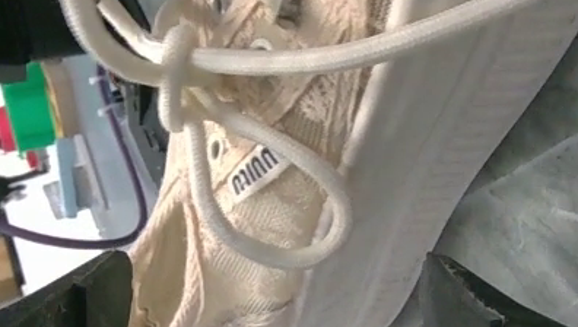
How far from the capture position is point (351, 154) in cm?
13.5

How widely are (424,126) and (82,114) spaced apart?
2.392 ft

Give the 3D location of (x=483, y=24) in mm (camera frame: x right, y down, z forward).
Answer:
(33, -24, 108)

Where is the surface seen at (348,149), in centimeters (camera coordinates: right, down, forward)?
(1.3, -0.3, 13.5)

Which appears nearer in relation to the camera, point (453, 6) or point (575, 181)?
point (453, 6)

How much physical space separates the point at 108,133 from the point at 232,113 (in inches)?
21.68

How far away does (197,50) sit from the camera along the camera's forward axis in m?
0.131

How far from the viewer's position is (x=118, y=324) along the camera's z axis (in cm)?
14.1

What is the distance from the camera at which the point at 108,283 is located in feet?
0.438

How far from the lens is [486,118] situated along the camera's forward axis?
0.136 meters

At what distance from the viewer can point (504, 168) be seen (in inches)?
6.12

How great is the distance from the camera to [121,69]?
0.124 m

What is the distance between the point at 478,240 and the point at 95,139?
646mm

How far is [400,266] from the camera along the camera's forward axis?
0.182 m

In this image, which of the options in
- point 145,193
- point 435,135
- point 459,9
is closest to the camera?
point 459,9

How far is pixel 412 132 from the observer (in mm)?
131

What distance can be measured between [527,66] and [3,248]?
340.8 centimetres

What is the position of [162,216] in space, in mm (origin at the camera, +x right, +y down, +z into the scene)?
(-40, 17, 199)

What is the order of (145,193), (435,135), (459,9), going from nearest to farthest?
(459,9) < (435,135) < (145,193)

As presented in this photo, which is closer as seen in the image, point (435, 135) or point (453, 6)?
point (453, 6)

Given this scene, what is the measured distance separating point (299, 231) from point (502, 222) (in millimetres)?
52

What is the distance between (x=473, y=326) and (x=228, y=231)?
6.2 centimetres
